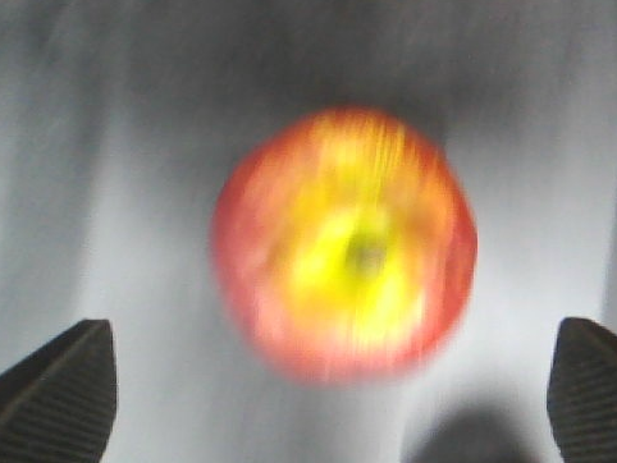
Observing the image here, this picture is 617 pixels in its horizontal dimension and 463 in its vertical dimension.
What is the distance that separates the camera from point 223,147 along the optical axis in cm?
23.2

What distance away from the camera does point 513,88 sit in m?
0.223

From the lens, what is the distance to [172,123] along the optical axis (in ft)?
0.763

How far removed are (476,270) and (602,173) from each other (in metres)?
0.056

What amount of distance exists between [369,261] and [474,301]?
0.088 m

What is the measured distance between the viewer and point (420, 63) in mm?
224

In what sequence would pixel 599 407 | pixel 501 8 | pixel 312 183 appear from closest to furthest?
pixel 599 407 < pixel 312 183 < pixel 501 8

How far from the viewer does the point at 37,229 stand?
0.785 ft

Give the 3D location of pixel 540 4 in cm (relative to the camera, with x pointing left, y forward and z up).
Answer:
(-8.2, 22.0, 8.1)

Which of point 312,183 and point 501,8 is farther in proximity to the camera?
point 501,8

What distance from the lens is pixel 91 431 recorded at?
0.353ft

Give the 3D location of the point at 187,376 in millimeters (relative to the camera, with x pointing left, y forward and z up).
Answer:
(45, 241, -54)

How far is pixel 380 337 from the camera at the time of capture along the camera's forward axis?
0.160 meters

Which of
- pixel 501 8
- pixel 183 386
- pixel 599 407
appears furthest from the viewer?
pixel 183 386

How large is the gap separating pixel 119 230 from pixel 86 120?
42 mm

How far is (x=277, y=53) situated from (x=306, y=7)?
1.9cm

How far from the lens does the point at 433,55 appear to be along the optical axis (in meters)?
0.224

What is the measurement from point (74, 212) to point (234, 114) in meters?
0.069

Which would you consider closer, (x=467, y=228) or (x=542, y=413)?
(x=467, y=228)

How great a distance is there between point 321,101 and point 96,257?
0.330ft

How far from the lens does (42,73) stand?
0.234 meters

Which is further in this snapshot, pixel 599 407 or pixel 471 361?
pixel 471 361

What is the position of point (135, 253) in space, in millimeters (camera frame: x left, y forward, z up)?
(64, 238, -8)
